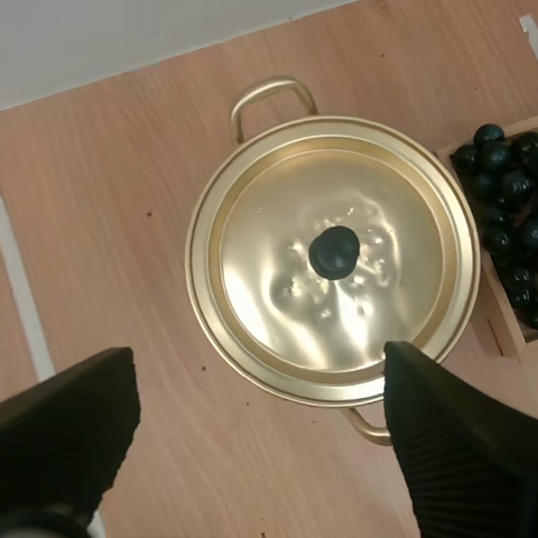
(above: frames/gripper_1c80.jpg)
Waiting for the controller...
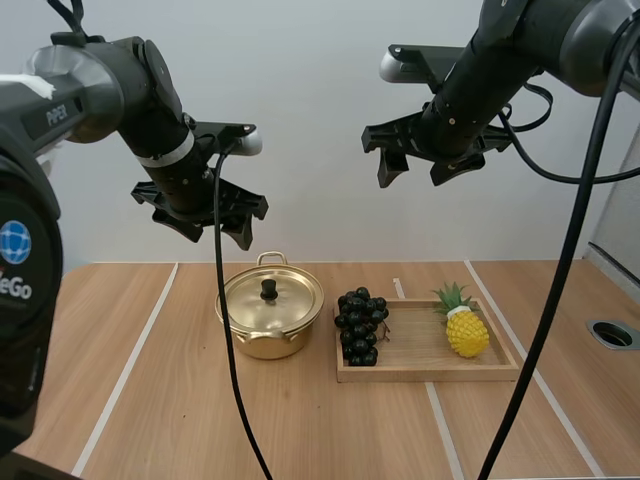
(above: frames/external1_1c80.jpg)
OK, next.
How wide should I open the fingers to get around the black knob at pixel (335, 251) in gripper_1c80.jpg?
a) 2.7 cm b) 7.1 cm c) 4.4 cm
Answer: a)
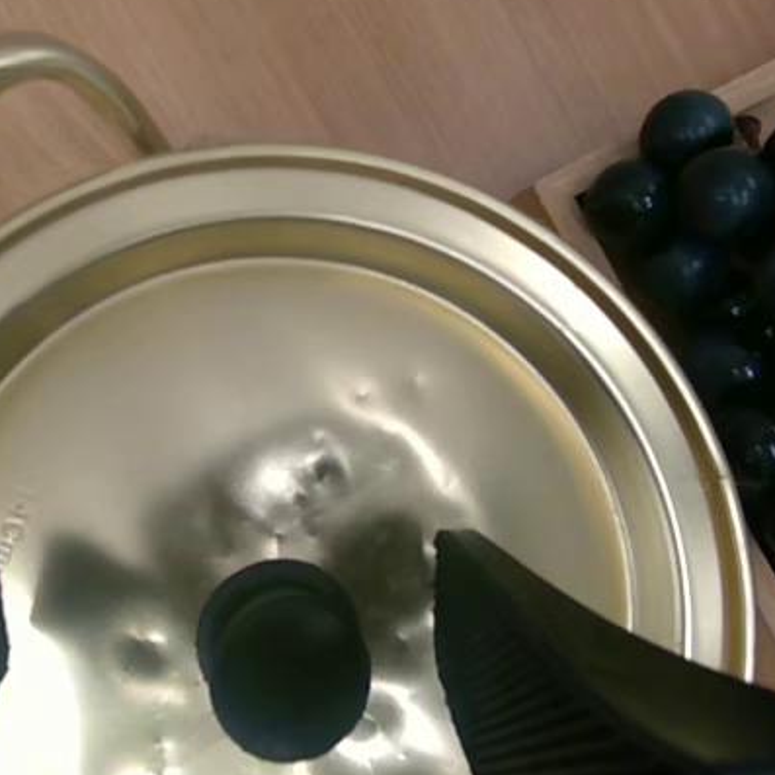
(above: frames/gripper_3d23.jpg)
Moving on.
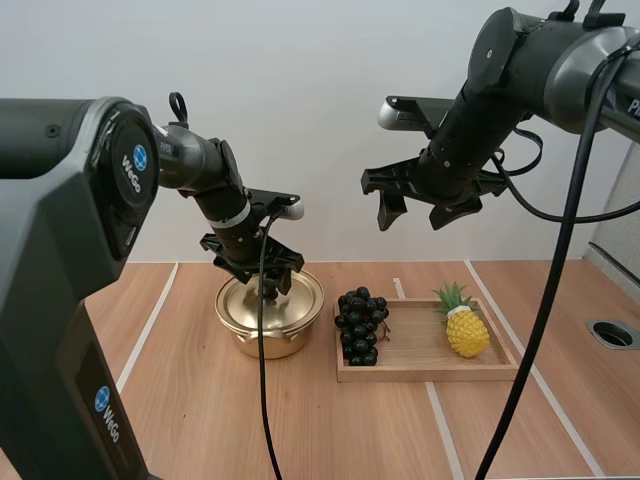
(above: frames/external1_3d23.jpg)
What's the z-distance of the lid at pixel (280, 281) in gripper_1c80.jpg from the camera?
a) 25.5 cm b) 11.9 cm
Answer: a)
